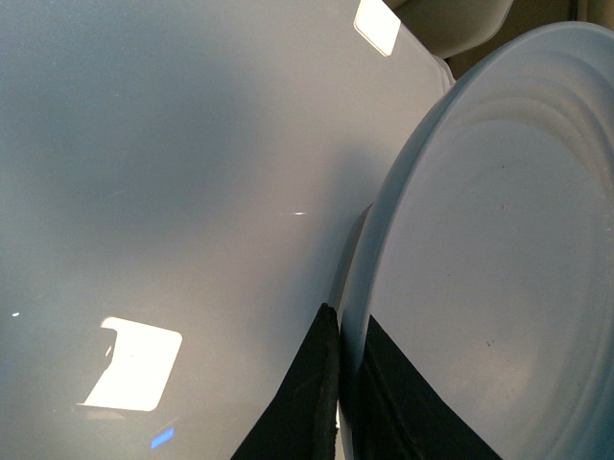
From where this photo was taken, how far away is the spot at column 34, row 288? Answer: 28.2 cm
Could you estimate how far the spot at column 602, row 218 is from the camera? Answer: 17.7 cm
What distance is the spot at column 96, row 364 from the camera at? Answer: 30.3 cm
